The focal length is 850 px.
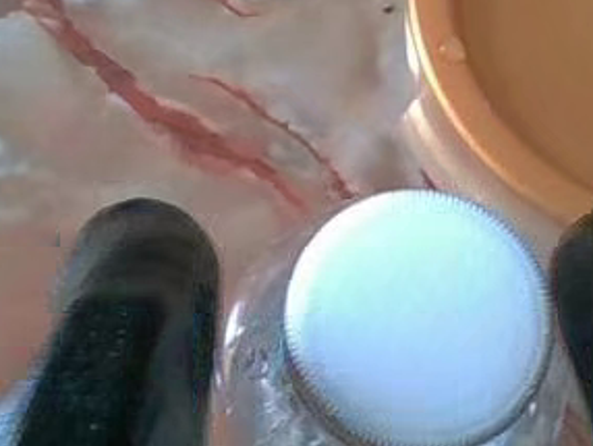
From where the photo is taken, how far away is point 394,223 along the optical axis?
9.0 cm

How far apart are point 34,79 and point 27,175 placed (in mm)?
31

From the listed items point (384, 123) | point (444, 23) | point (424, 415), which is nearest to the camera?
point (424, 415)

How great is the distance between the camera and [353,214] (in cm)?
9.1

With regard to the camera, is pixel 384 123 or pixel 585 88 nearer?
pixel 585 88

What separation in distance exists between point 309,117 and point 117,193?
0.195ft

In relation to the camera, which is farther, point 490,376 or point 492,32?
point 492,32

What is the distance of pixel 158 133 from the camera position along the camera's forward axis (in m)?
0.25

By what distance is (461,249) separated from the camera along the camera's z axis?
88 millimetres

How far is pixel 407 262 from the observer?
0.09m

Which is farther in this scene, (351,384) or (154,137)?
(154,137)

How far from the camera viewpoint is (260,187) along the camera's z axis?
241mm

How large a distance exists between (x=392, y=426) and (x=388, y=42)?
0.19 m

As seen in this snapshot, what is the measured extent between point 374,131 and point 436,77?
2.46 inches

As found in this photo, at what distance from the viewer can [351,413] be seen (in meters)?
0.08

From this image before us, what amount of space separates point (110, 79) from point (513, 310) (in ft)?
0.63

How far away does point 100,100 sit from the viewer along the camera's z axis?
9.92 inches

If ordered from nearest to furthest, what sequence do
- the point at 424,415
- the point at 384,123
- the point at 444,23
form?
the point at 424,415 < the point at 444,23 < the point at 384,123

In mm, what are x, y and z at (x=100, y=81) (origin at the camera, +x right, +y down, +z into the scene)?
(-58, -42, 254)

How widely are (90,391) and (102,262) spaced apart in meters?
0.03

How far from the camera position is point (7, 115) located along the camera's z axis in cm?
25.2

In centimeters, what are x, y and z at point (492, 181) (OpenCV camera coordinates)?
(4.2, -0.9, 17.8)

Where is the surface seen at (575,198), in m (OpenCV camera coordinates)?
(0.058, -0.005, 0.173)
